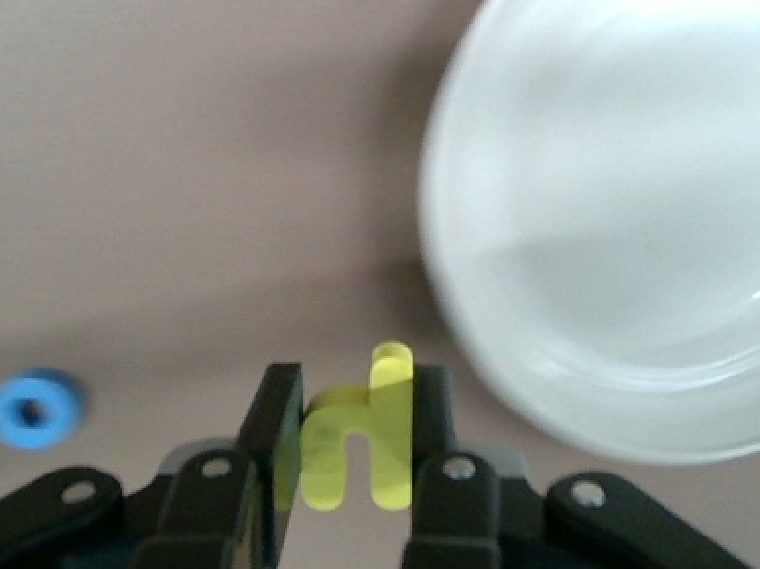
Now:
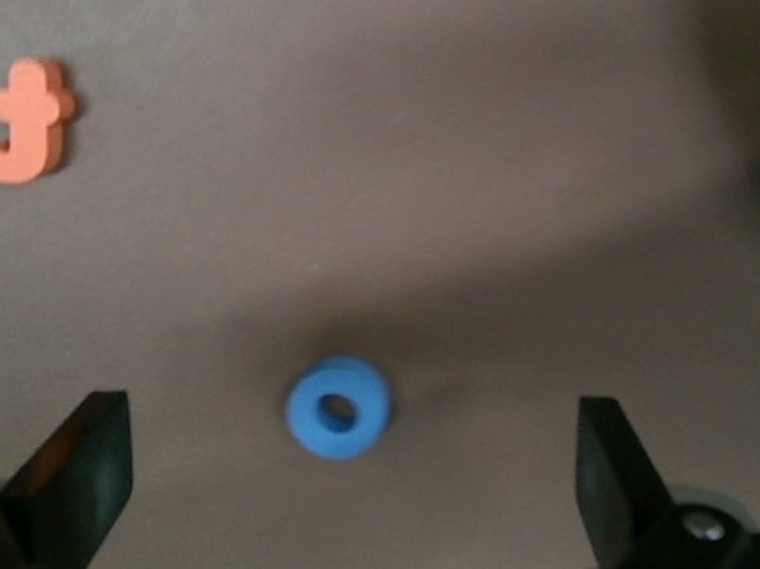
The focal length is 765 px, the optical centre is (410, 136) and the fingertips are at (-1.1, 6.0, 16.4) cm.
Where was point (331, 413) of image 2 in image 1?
[24, 413]
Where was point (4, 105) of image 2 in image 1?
out of view
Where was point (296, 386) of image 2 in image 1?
out of view
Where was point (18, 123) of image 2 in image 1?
out of view
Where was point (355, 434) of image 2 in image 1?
[46, 430]
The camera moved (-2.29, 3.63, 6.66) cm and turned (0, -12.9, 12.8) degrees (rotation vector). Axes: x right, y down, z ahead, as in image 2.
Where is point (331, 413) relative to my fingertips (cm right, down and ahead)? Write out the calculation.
Match in image 1: (24, 413)
Lens distortion: too large to triangulate
Estimated depth ≈ 19.9 cm
Right of the camera = (x - centre x) · depth / focal length = (331 - 410) · 19.9 / 765 = -2.1 cm
Down from the camera = (y - centre y) · depth / focal length = (413 - 136) · 19.9 / 765 = 7.2 cm
From the fingertips = (right, down, depth) - fingertips = (-2.1, 7.2, 19.9) - (-1.1, 6.0, 16.4) = (-1.0, 1.2, 3.5) cm
Is that point where the fingertips would close? no
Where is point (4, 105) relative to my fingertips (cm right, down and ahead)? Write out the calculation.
Match in image 1: out of view, so can't triangulate
Estimated depth ≈ 18.3 cm
Right of the camera = (x - centre x) · depth / focal length = (4 - 410) · 18.3 / 765 = -9.7 cm
Down from the camera = (y - centre y) · depth / focal length = (105 - 136) · 18.3 / 765 = -0.7 cm
From the fingertips = (right, down, depth) - fingertips = (-9.7, -0.7, 18.3) - (-1.1, 6.0, 16.4) = (-8.6, -6.7, 1.9) cm
Is that point where the fingertips would close? no
